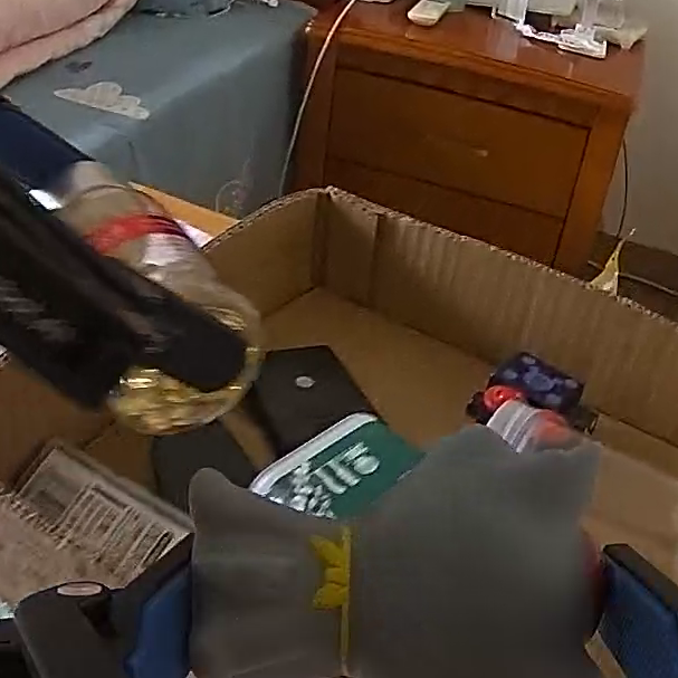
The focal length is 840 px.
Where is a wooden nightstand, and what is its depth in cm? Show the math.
Pixel: (480, 131)
Edges: (319, 72), (615, 162)
Span in the image = sqrt((615 - 319)^2 + (162 - 72)^2) = 309 px
True span: about 44.5 cm
Depth = focal length * true span / span in the image = 840 * 44.5 / 309 = 121.0 cm
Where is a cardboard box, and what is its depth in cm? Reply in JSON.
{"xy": [418, 307], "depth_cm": 42.8}
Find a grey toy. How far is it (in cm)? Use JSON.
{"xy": [455, 600], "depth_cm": 12.1}
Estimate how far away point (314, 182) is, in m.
1.273
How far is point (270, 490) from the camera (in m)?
0.274
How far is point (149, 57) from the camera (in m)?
0.998
